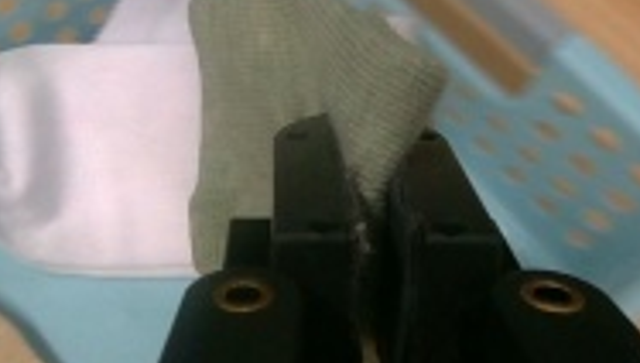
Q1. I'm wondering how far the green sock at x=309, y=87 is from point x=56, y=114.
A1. approximately 17.1cm

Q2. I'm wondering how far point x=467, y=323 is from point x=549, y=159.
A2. approximately 17.7cm

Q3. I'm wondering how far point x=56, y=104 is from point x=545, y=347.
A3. approximately 23.2cm

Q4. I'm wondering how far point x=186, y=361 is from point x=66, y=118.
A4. approximately 21.9cm

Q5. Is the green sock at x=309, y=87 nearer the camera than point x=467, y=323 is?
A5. no

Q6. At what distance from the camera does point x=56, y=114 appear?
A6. approximately 26.3cm

